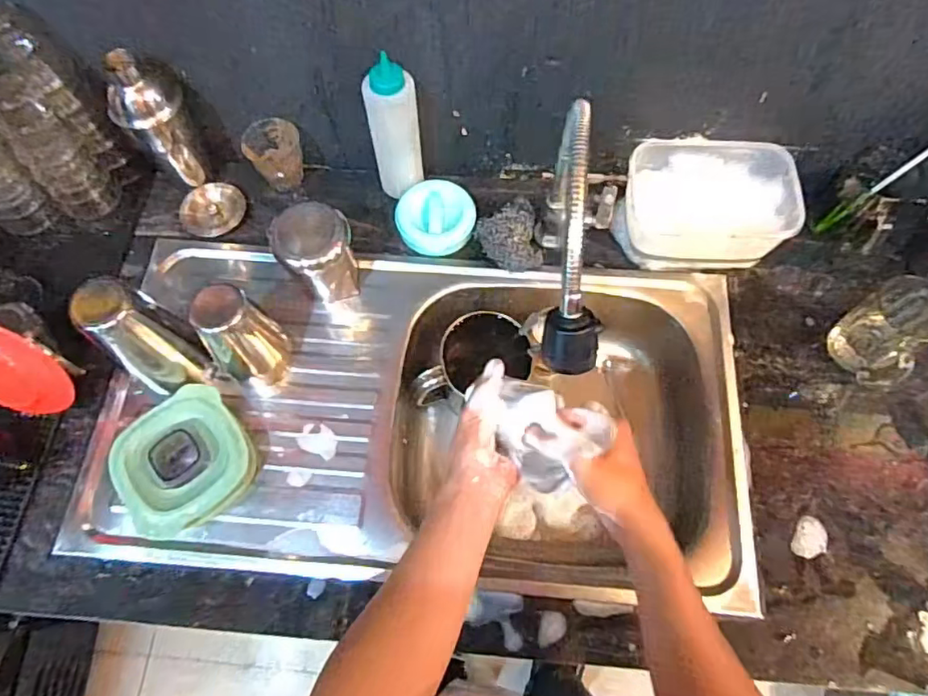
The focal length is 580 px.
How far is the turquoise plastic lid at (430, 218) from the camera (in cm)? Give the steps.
Edges: (393, 217), (477, 217)
Real span ≈ 11.1 cm
Span in the image = 477 − 393 = 84 px
Distance = focal length × real span / span in the image = 580 × 11.1 / 84 = 76.6 cm
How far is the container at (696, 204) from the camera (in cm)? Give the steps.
Edges: (613, 214), (806, 214)
Real span ≈ 24.8 cm
Span in the image = 806 − 613 = 193 px
Distance = focal length × real span / span in the image = 580 × 24.8 / 193 = 74.5 cm
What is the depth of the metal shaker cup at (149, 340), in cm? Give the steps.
Edges: (89, 279), (207, 383)
Real span ≈ 16.7 cm
Span in the image = √((207 − 89)² + (383 − 279)²) = 157 px
Distance = focal length × real span / span in the image = 580 × 16.7 / 157 = 61.7 cm
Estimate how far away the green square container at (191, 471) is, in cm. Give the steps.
Edges: (123, 505), (240, 421)
Real span ≈ 16.0 cm
Span in the image = √((240 − 123)² + (505 − 421)²) = 144 px
Distance = focal length × real span / span in the image = 580 × 16.0 / 144 = 64.4 cm
